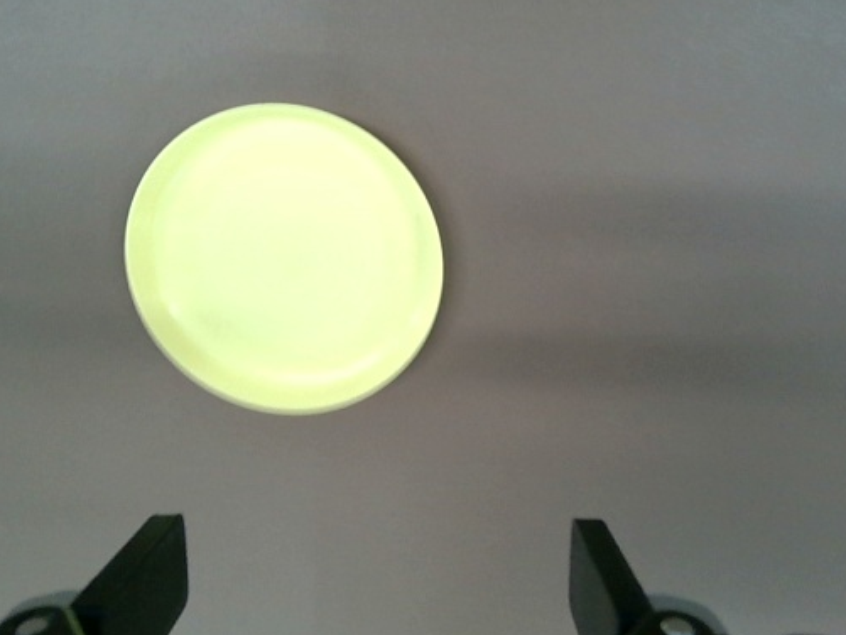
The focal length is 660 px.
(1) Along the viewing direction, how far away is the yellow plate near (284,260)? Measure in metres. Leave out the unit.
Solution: 0.389
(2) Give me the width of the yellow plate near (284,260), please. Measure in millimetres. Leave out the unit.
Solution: 184
